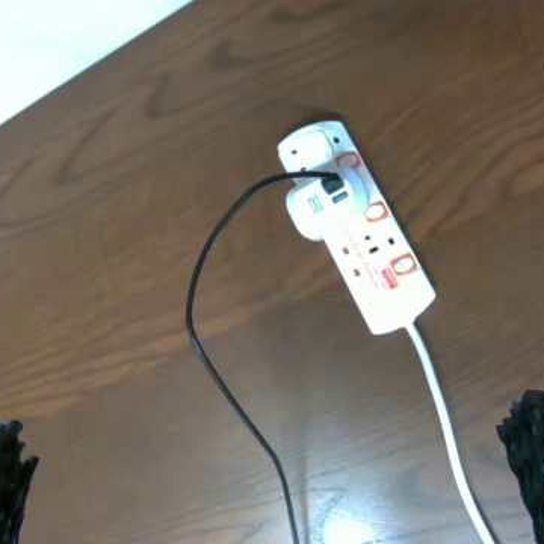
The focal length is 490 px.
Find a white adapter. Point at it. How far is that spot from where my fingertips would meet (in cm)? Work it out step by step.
Where the fingertips would meet: pixel (246, 449), depth ≈ 9.5 cm
White adapter: pixel (340, 213), depth ≈ 42.2 cm
Forward = object depth − fingertip depth = 42.2 − 9.5 = 32.7 cm
Right of the fingertips ≈ 8.0 cm
Down from the fingertips ≈ -8.3 cm
Straight-line distance = √(forward² + right² + down²) = √(32.7² + 8.0² + (-8.3)²) = 34.7 cm
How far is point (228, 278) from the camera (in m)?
0.504
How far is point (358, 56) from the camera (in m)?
0.487
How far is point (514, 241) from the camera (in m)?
0.433
